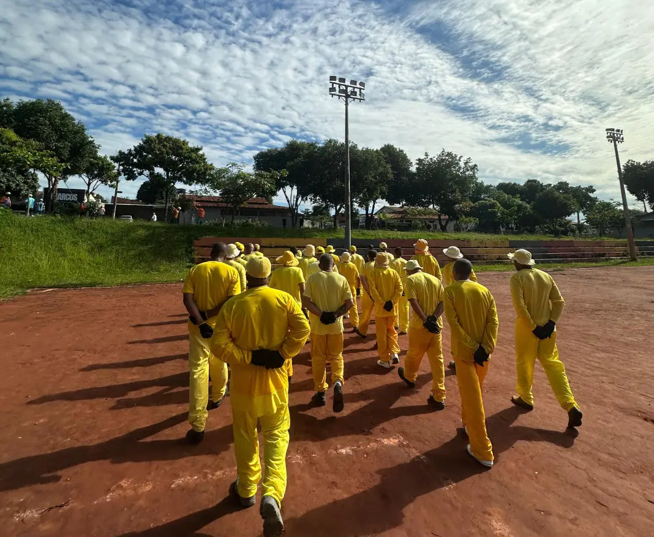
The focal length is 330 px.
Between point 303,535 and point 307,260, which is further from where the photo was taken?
point 307,260

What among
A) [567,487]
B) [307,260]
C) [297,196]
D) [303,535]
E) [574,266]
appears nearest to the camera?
[303,535]

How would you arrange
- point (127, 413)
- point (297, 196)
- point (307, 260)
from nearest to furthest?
point (127, 413), point (307, 260), point (297, 196)

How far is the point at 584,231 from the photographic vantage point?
4891cm

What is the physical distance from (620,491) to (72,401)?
6581mm

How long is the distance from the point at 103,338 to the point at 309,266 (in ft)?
16.1

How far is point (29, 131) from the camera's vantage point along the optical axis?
22.3 meters

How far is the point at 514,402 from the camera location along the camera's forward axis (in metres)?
4.78

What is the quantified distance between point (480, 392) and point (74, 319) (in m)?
10.0

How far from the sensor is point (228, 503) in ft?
9.37

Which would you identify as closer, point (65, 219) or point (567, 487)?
point (567, 487)

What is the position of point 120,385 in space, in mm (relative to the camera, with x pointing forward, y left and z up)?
(5195, 3265, -1853)

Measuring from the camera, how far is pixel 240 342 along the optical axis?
288cm

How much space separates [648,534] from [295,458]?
306cm

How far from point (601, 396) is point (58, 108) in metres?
33.2

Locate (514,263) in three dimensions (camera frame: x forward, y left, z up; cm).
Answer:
(488, -278, 8)

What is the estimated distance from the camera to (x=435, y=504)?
115 inches

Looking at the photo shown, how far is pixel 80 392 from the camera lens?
16.2 feet

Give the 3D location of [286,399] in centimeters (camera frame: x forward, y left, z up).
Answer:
(296, 37, -118)

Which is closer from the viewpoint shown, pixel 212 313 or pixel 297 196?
pixel 212 313

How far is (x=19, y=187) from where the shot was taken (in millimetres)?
17078

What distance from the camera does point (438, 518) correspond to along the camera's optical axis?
109 inches

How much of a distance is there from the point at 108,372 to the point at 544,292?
6.96m
